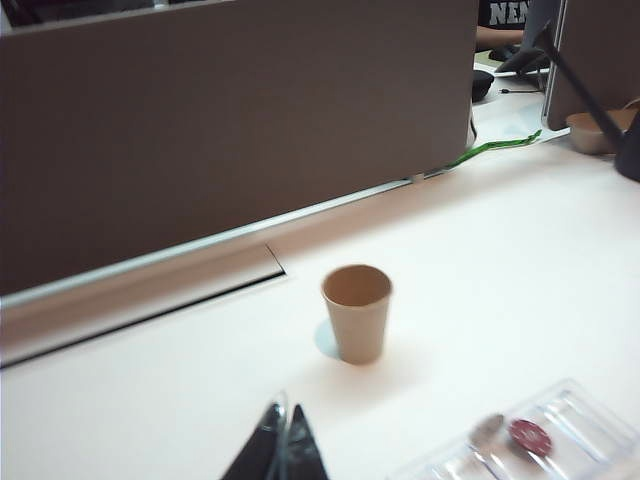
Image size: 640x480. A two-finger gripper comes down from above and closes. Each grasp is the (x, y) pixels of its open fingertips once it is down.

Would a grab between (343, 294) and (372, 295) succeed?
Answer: No

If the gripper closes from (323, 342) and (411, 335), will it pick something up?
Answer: No

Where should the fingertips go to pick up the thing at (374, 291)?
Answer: [[315, 308], [400, 304]]

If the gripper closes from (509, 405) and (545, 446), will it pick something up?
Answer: No

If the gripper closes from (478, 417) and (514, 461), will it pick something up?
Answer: Yes

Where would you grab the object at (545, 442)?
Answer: [[471, 450], [526, 409]]

